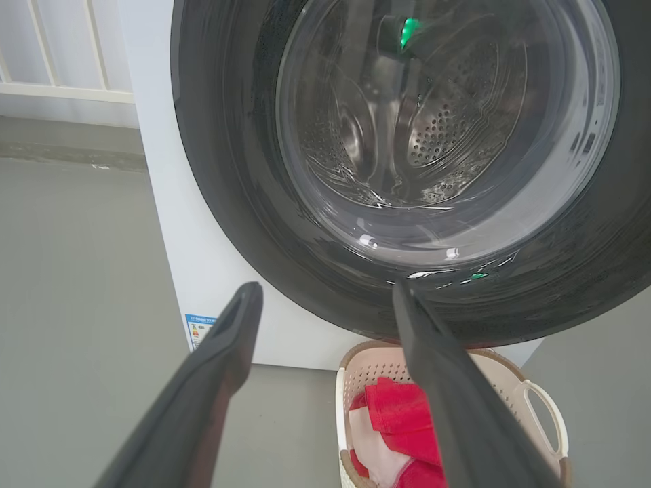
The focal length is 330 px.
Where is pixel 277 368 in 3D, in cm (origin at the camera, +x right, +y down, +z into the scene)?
(-9.0, 23.6, 63.5)

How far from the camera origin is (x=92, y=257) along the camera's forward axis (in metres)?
0.815

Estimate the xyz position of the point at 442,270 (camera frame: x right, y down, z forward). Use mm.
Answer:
(148, 34, 420)

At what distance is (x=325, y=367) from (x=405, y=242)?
0.295 m

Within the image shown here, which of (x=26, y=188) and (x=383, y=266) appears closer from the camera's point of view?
(x=383, y=266)

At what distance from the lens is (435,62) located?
0.350 meters

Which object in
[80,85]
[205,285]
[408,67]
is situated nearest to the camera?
[408,67]

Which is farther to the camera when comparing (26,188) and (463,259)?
(26,188)

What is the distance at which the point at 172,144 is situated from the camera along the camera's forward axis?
0.376 meters

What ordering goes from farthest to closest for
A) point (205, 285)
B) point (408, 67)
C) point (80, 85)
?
point (80, 85)
point (205, 285)
point (408, 67)

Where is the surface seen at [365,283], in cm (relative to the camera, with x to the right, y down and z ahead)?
(5.3, 5.2, 43.8)

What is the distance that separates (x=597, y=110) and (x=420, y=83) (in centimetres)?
19.6

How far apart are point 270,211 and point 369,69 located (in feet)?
0.637

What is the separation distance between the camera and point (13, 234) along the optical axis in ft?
2.799

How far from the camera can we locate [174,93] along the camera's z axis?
317 millimetres

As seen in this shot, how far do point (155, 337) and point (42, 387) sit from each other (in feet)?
0.632

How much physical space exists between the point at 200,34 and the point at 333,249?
10.48 inches

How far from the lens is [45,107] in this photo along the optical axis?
1.124 m

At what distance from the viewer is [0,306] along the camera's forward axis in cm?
67.6

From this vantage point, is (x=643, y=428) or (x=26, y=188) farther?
(x=26, y=188)

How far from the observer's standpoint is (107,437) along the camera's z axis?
0.511 metres

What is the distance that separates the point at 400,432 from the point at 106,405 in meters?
0.477

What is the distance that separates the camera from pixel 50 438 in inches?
19.67
